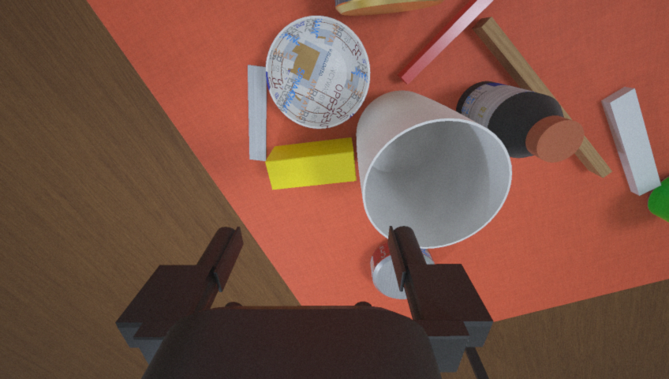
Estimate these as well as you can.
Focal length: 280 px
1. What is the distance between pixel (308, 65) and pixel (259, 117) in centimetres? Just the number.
7.5
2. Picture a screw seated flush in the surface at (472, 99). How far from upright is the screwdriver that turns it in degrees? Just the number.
90
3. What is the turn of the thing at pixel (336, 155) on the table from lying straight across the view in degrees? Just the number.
7
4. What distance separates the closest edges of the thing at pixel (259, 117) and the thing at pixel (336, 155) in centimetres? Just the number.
0.9
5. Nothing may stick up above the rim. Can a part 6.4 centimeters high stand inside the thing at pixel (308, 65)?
No.
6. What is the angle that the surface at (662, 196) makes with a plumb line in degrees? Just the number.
0
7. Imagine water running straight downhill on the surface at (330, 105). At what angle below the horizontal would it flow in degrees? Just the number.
48
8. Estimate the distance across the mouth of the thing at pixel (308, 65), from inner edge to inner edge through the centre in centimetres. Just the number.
9.1
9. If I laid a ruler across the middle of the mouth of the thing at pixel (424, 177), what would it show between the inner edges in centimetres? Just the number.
9.5
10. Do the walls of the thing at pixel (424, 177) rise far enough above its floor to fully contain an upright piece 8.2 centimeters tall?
Yes.
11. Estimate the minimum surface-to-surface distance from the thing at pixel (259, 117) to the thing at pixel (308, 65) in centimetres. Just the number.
1.9
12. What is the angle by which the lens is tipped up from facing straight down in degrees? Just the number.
28
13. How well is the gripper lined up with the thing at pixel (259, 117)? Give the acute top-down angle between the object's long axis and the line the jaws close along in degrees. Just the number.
83
